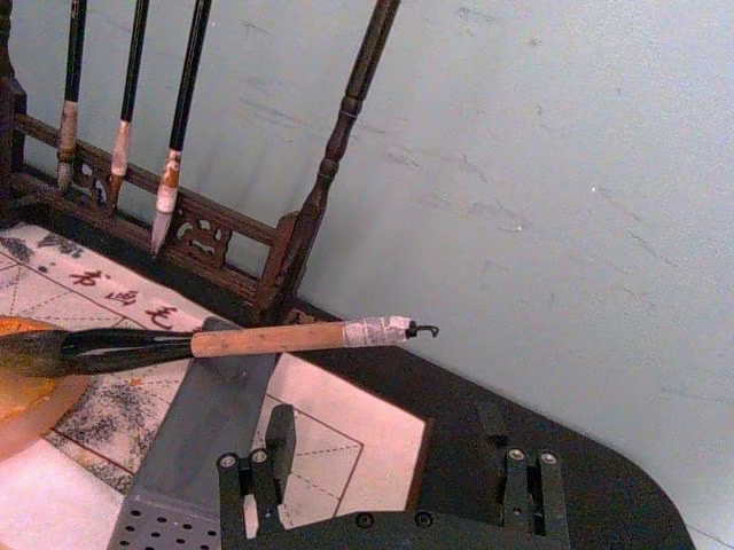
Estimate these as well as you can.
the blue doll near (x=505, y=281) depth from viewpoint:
Not in this picture.
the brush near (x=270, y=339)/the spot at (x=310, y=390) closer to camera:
The brush near (x=270, y=339).
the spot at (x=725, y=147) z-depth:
32.3 cm.
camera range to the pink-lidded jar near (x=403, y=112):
Not in view.
